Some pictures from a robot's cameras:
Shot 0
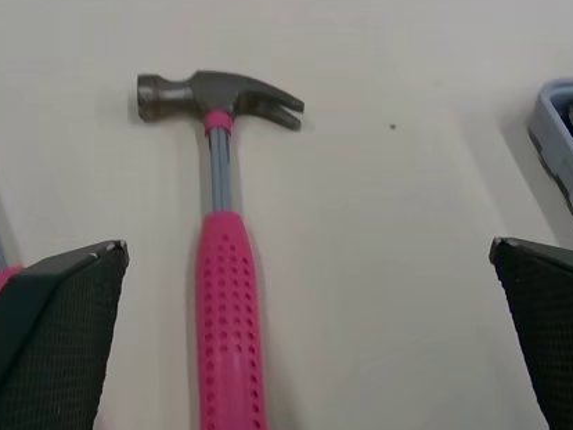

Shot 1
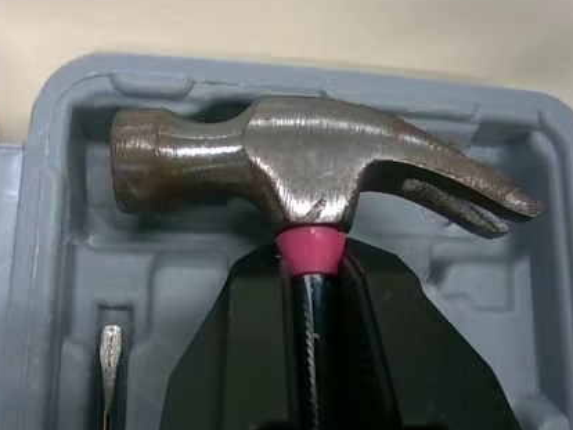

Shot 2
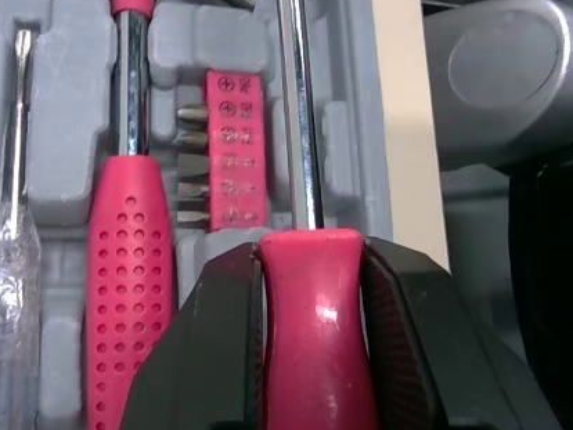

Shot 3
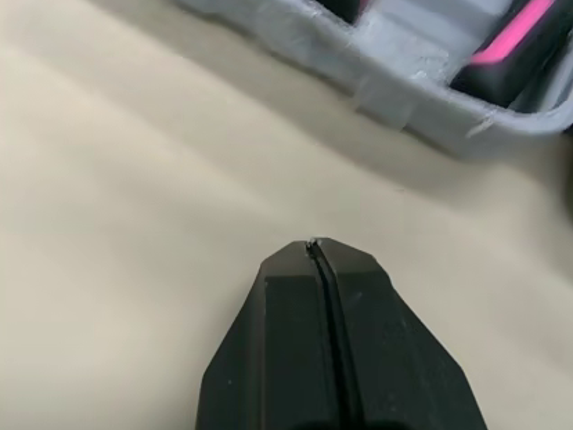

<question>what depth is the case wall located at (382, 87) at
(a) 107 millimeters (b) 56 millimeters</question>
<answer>a</answer>
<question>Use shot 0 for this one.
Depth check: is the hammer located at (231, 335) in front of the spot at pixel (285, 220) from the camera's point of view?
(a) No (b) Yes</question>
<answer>b</answer>
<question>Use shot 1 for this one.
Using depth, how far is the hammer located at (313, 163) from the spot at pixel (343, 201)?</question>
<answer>8 millimeters</answer>
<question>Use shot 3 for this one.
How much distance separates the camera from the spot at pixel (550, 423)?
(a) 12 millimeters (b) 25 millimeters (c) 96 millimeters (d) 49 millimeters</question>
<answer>c</answer>
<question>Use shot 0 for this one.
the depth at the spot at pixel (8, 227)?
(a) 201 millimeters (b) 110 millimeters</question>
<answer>a</answer>
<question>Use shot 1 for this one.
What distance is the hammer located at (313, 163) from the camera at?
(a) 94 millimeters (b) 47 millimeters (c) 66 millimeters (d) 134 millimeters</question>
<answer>a</answer>
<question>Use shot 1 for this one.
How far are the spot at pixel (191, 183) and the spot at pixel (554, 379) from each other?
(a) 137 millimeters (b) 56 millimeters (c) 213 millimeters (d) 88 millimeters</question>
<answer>d</answer>
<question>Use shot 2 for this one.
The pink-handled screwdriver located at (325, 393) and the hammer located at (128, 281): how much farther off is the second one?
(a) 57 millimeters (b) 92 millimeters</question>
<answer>a</answer>
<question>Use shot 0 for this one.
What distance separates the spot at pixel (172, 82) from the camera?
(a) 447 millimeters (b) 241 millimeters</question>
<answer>b</answer>
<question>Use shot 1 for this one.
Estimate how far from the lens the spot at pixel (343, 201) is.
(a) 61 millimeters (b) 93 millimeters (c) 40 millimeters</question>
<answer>b</answer>
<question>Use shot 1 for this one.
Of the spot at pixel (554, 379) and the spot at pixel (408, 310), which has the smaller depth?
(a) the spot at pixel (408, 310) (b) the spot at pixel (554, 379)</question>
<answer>a</answer>
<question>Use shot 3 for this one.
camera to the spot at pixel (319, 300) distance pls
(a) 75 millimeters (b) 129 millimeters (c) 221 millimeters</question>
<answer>a</answer>
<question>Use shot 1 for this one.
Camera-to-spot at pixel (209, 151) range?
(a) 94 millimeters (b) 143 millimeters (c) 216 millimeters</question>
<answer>a</answer>
